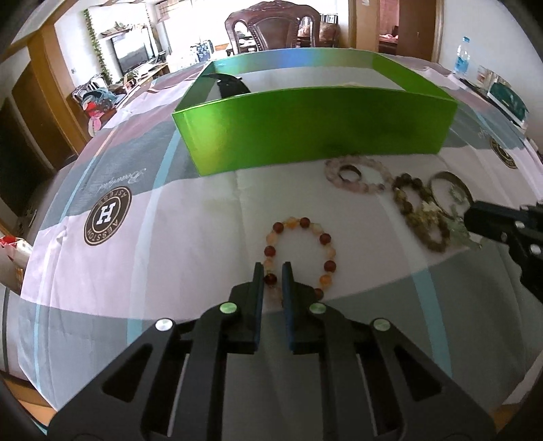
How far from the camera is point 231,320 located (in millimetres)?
73

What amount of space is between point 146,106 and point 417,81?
0.53 m

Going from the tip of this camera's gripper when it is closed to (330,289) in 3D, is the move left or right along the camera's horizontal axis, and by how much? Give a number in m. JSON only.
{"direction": "right", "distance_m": 0.037}

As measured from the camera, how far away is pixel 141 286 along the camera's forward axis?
0.13 metres

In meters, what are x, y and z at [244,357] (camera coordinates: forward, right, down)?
(0.102, -0.016, 0.084)

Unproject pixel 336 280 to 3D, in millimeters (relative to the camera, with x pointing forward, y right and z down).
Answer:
(124, 41, 41)

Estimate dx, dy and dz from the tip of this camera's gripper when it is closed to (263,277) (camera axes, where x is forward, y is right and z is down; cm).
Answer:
(-1.9, -0.5, 0.0)

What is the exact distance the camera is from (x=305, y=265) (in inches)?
5.23

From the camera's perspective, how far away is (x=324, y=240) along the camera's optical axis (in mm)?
139

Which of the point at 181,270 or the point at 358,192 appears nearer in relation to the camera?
the point at 181,270

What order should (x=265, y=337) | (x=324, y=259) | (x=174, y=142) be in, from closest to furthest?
(x=265, y=337) → (x=324, y=259) → (x=174, y=142)

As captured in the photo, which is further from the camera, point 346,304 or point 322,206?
point 322,206

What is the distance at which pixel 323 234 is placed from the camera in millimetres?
141

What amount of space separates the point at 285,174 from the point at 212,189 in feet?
0.22

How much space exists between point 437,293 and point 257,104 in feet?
0.62

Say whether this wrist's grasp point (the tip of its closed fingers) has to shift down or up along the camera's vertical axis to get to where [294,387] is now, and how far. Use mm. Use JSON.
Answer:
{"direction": "down", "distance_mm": 63}

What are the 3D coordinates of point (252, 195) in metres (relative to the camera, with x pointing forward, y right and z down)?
(0.172, -0.016, -0.016)

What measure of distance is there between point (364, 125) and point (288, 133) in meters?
0.07

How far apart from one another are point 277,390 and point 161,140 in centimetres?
31.2

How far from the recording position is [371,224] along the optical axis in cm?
14.4

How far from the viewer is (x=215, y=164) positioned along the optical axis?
0.18 meters

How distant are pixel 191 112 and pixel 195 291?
0.13 m

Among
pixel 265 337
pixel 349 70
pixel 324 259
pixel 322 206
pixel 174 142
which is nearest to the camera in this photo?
pixel 265 337

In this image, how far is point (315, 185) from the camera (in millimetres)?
172

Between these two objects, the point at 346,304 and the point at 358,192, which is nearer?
the point at 346,304

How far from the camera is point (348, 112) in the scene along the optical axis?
5.78 inches

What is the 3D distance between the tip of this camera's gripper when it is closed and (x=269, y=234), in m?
0.03
